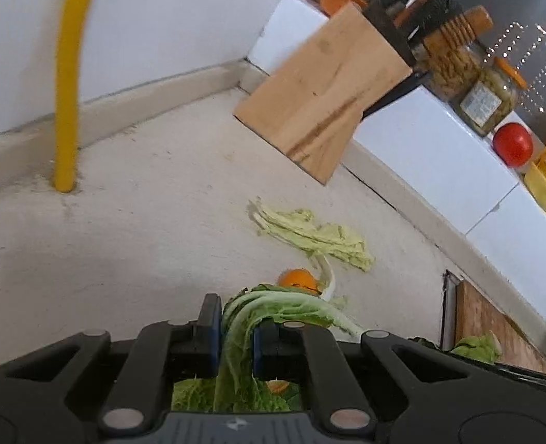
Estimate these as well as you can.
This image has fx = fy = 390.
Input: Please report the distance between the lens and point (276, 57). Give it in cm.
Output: Its depth is about 57cm.
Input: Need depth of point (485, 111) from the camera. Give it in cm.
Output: Maybe 51cm.
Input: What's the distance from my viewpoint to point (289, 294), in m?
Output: The camera is 0.15m from point (289, 294).
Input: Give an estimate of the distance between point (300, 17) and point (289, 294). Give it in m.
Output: Approximately 0.51m.
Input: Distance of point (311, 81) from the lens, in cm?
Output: It's 46cm away.
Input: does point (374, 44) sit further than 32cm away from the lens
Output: yes
